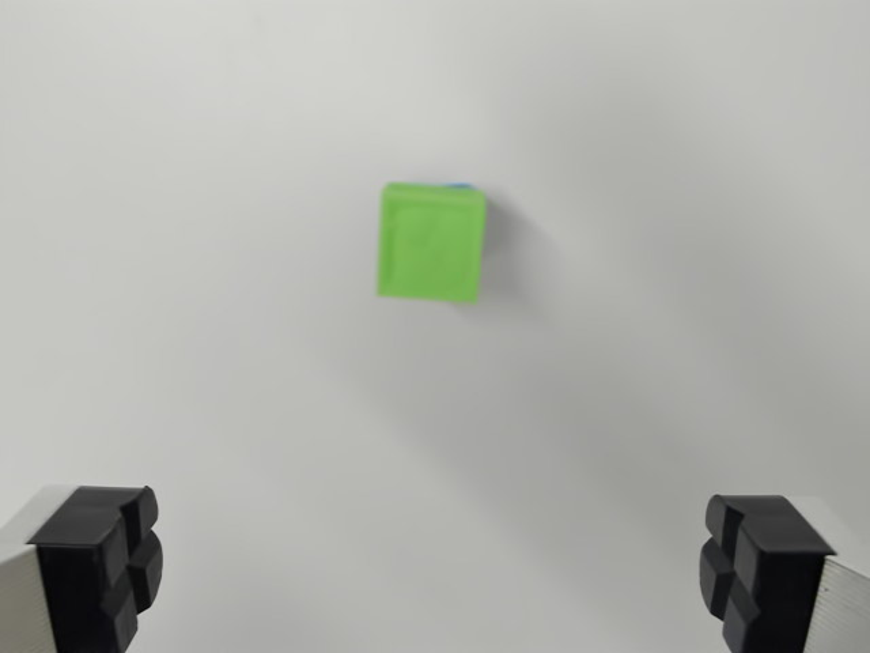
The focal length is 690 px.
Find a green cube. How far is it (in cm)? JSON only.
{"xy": [430, 223], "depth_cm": 35.6}
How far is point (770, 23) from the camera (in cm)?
42.6
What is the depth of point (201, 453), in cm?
50.5
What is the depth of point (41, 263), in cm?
46.5
